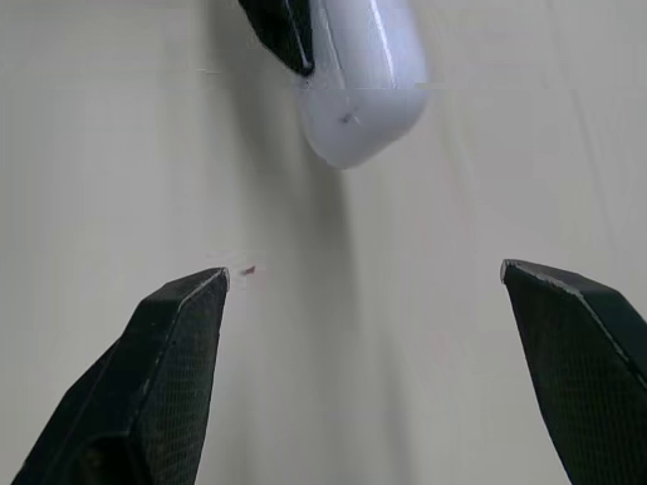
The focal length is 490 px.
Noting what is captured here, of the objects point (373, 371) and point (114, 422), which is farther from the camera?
point (373, 371)

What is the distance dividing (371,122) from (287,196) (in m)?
0.12

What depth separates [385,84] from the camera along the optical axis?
0.390ft

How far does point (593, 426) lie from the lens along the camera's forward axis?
70 mm

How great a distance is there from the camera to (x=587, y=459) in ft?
0.23

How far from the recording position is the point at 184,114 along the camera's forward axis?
0.23 m

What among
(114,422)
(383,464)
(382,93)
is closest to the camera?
(114,422)

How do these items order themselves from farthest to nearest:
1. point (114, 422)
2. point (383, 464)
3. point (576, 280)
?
1. point (383, 464)
2. point (576, 280)
3. point (114, 422)

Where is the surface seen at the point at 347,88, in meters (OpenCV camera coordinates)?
(0.006, -0.039, 0.124)

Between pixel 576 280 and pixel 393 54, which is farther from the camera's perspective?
pixel 393 54

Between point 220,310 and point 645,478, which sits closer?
point 645,478

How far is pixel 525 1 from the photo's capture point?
327mm

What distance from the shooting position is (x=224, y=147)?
0.23 metres

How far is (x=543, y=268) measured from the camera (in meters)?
0.09

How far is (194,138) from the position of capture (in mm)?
232

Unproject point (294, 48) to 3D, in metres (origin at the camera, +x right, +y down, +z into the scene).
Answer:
(-0.008, -0.050, 0.125)

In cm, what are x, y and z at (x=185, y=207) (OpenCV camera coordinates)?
(-6.3, -1.6, 22.2)

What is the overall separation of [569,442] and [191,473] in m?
0.06

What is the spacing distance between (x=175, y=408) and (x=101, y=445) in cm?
1.3

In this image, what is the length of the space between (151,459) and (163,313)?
2.1cm

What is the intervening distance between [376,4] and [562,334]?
0.299 feet

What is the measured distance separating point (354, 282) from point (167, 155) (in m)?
0.11

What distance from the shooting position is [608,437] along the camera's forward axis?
6.7cm
